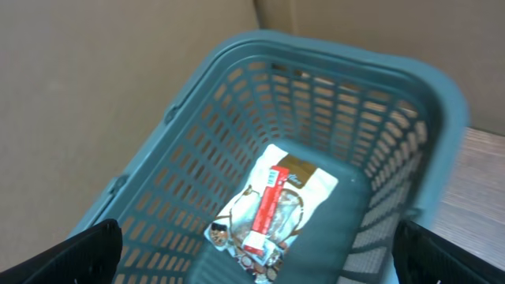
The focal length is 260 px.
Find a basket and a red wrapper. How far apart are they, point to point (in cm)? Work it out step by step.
Basket: pixel (358, 109), depth ≈ 34.7 cm
Red wrapper: pixel (278, 174), depth ≈ 47.5 cm
Offset across the image ≈ 14.3 cm
Depth offset = 47.5 - 34.7 = 12.8 cm
Total distance = sqrt(offset across the image^2 + depth offset^2) = sqrt(14.3^2 + 12.8^2) = 19.2 cm
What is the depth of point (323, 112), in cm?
40.3
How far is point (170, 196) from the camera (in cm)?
36.2
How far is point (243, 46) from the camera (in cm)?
34.6
